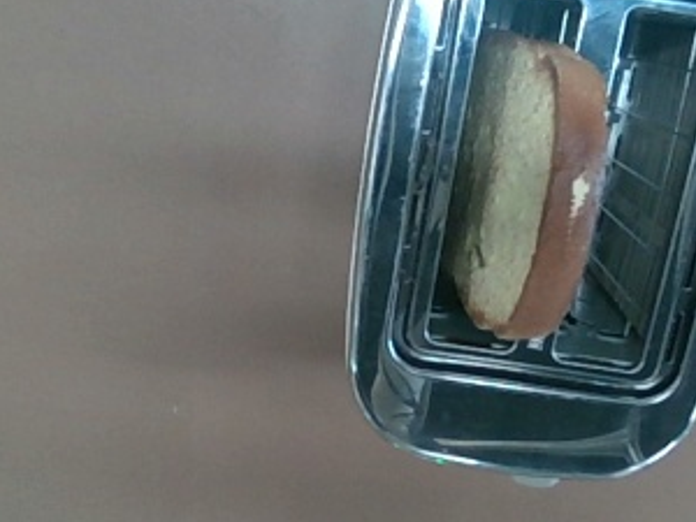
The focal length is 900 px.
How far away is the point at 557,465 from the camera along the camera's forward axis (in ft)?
1.227

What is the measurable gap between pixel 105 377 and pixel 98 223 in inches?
3.88

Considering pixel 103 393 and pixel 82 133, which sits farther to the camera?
pixel 103 393

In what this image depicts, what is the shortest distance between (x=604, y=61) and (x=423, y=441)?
0.549 feet

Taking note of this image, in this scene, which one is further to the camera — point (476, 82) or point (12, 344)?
point (12, 344)

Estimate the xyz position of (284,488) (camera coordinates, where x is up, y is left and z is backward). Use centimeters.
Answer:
(-14.8, 4.1, -58.2)

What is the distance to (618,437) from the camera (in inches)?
14.49

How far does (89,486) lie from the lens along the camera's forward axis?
0.588m

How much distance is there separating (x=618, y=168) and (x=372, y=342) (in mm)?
156

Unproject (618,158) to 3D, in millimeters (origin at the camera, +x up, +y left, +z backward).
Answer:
(49, -130, -429)

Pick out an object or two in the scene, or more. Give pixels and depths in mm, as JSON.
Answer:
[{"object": "toaster", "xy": [588, 244], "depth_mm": 294}]

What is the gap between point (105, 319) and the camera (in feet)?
1.830

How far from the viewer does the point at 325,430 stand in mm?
570

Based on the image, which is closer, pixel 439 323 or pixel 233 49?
pixel 439 323

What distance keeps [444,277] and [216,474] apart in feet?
0.908

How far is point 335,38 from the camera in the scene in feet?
1.667

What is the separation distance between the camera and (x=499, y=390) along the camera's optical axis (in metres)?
0.363

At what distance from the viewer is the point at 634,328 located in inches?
14.75
